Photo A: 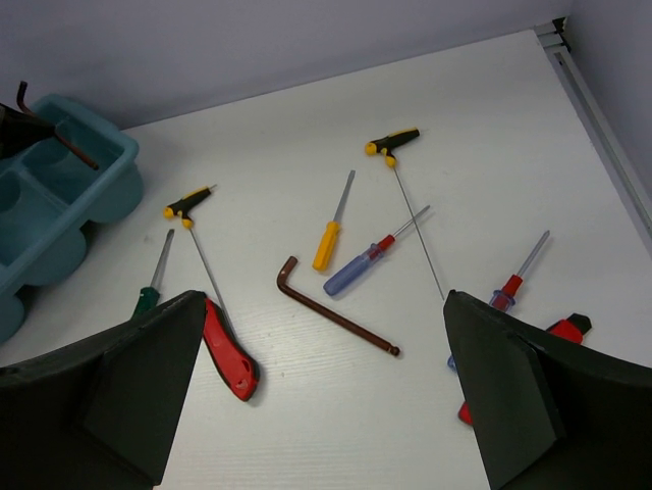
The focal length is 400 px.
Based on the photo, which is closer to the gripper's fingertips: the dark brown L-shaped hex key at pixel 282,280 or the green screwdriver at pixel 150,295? the dark brown L-shaped hex key
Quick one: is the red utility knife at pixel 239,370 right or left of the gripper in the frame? left
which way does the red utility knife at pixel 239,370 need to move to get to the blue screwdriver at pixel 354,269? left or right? right
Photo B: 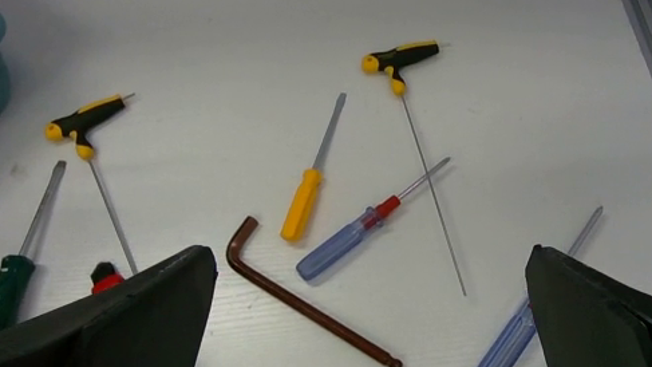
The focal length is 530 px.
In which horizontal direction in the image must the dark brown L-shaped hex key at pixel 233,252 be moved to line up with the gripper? right
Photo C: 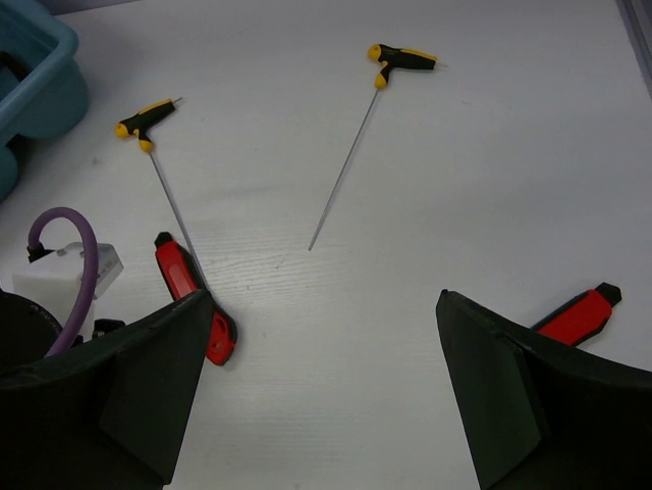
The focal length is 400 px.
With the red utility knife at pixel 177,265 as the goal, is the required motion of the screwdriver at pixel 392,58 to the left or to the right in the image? left
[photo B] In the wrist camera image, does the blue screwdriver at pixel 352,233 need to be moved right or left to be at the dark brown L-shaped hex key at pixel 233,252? left
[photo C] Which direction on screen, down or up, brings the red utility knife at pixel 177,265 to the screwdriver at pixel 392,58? up
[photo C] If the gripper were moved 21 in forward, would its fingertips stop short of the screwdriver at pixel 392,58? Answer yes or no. no
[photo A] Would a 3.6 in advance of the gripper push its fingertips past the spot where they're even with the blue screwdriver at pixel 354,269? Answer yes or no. no
